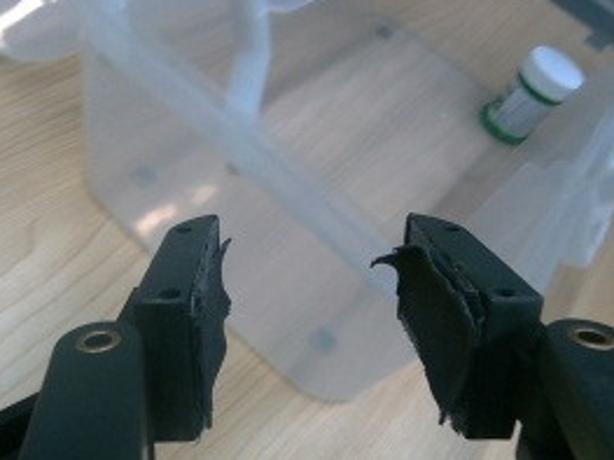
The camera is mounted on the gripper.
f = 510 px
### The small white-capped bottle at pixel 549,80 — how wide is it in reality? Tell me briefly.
The estimated width of the small white-capped bottle at pixel 549,80 is 3.3 cm.

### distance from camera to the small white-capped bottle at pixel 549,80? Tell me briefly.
The z-distance from the camera to the small white-capped bottle at pixel 549,80 is 32.6 cm.

